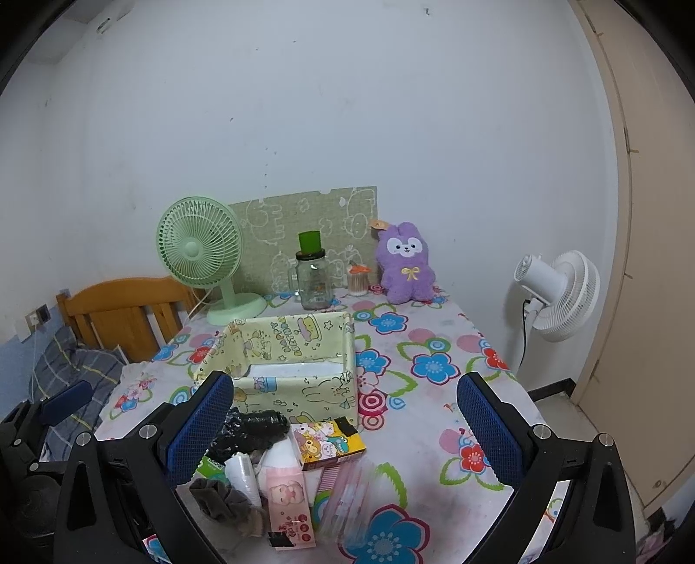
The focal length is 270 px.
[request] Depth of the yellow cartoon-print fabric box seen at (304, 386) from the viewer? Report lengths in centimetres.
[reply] 27.1 cm
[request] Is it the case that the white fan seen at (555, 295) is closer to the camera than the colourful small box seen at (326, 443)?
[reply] no
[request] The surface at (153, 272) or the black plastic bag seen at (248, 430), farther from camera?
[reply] the surface at (153, 272)
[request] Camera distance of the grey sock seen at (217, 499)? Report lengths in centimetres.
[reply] 17.0 cm
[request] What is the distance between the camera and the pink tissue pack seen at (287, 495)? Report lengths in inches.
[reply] 8.1 in
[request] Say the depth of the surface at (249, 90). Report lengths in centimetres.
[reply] 54.5 cm
